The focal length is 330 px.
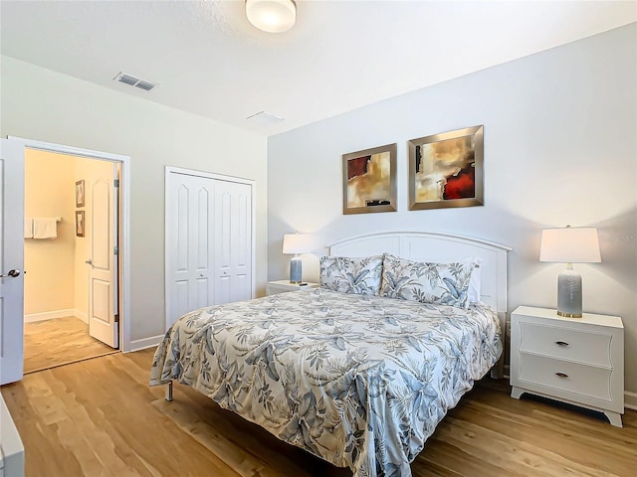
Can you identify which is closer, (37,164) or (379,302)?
(379,302)

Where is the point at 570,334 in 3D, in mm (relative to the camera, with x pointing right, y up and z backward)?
(1729, -658, -2273)

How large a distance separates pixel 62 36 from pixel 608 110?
13.5ft

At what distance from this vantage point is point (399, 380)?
4.71 ft

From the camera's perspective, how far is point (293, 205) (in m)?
4.62

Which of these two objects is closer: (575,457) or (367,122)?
(575,457)

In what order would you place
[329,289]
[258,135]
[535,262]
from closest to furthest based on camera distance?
[535,262], [329,289], [258,135]

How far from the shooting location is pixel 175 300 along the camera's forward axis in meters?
3.93

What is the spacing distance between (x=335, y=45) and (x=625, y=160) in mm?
2295

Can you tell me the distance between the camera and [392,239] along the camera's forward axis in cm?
354

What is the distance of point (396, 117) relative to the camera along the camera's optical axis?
3586 millimetres

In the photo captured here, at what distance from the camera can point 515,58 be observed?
2807 mm

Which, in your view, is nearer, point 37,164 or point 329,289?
point 329,289

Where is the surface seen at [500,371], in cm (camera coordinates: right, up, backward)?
(154, -112, -280)

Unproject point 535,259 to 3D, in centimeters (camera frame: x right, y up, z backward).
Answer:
(180, -18, -274)

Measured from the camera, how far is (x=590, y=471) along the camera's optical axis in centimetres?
170

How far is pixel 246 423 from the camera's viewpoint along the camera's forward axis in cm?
214

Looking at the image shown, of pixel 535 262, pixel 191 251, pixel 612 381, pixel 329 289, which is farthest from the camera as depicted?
pixel 191 251

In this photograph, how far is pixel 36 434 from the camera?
2018 mm

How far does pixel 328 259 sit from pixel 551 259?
78.0 inches

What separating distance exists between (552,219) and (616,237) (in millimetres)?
409

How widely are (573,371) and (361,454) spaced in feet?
5.99

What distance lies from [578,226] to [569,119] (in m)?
0.84
